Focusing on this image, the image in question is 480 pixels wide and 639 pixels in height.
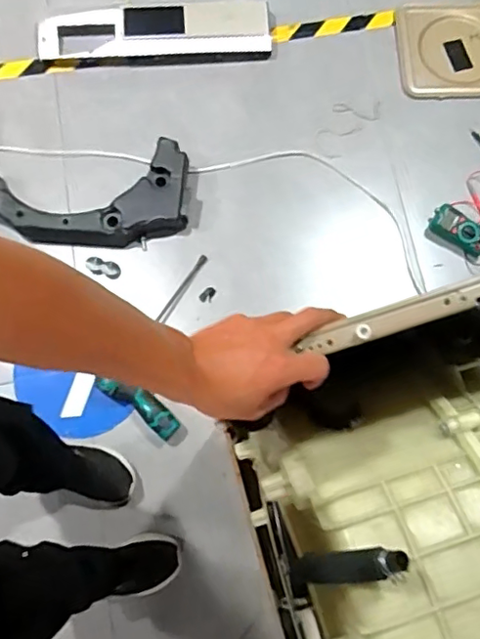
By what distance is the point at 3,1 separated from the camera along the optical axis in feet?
4.839

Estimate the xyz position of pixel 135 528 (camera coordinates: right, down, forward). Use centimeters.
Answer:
(-21.2, 42.5, 117.5)

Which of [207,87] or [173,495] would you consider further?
[207,87]

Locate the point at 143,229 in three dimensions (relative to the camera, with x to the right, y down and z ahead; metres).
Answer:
(-0.218, -0.206, 1.290)

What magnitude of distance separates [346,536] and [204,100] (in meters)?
1.183

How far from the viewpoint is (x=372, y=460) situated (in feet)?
1.769

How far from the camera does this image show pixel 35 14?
147.1 cm

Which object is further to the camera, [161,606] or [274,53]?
[274,53]

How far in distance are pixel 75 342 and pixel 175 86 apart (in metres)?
1.258

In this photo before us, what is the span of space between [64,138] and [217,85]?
400mm

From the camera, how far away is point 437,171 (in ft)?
4.343

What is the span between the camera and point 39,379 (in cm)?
123.5

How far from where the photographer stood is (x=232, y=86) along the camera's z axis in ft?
4.612

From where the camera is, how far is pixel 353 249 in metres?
1.298

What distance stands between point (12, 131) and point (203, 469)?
92.3 cm

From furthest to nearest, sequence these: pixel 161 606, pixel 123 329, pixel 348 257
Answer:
pixel 348 257, pixel 161 606, pixel 123 329

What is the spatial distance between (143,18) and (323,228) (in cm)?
68.6

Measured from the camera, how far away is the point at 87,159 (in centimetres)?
136.4

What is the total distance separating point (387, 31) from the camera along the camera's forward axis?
1.403 meters

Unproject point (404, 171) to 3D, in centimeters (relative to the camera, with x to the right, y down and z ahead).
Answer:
(39.7, -35.8, 133.6)

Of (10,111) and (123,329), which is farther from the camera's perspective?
(10,111)

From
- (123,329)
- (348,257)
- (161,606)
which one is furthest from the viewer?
(348,257)

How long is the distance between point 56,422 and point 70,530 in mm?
221
